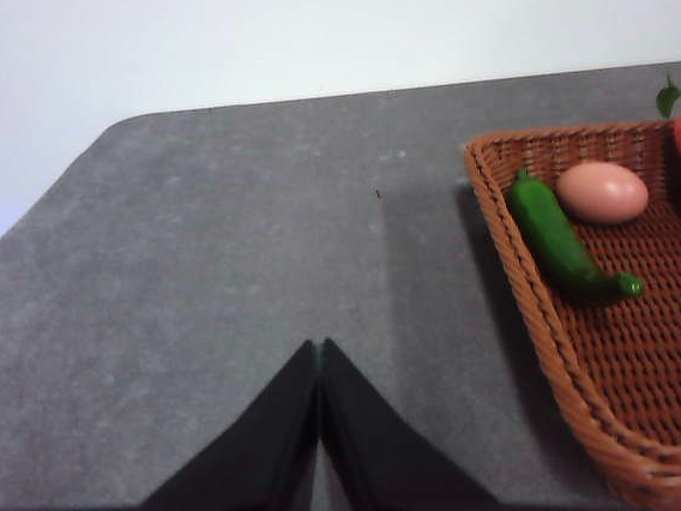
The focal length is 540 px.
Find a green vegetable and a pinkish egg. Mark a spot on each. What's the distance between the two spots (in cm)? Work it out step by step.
Green vegetable: at (562, 256), depth ≈ 33.3 cm
Pinkish egg: at (604, 193), depth ≈ 37.3 cm
Offset in the image plane ≈ 6.1 cm
Depth offset = 37.3 - 33.3 = 4.0 cm
Straight-line distance = sqrt(offset in the image plane^2 + depth offset^2) = sqrt(6.1^2 + 4.0^2) = 7.3 cm
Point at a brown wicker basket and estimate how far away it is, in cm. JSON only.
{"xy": [618, 361], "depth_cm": 29.0}
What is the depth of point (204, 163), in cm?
60.2
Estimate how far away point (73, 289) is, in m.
0.422
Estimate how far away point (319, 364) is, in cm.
10.9
